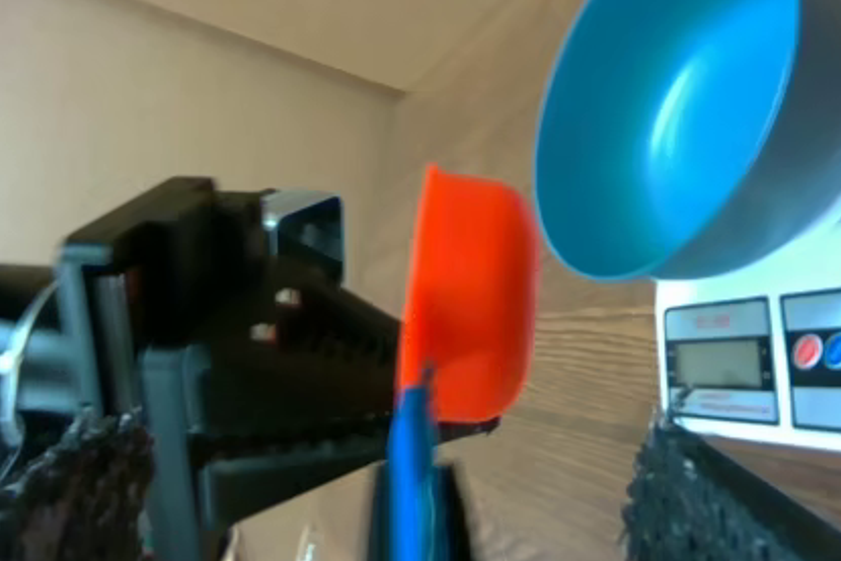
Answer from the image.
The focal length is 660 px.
<question>If you ran np.flipud on the photo, which side would the white scale at 831,345 appear on, right or left?</question>
<answer>right</answer>
<question>If a grasp were aimed at the exact centre of this view, on which side of the gripper would the blue bowl at 710,112 be, left or right?</question>
<answer>right</answer>
